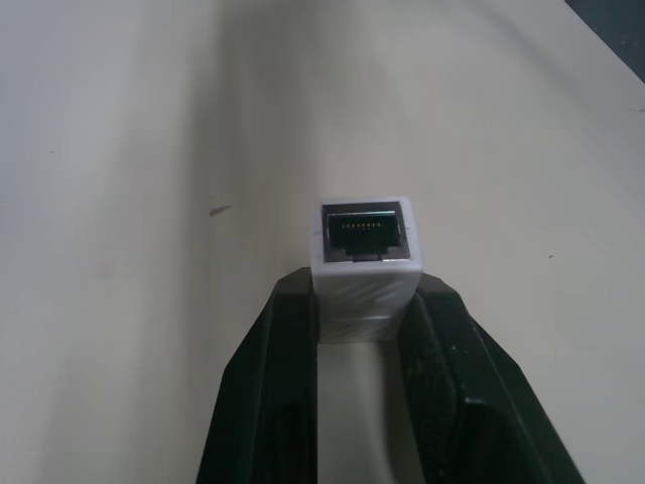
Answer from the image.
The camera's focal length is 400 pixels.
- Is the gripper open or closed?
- Partly closed, gripping an object
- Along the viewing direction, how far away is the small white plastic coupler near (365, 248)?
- approx. 77mm
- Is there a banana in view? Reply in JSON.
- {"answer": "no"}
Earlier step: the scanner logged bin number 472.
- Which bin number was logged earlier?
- Bin 472
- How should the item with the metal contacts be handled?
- Grip its sides; avoid touching the contacts
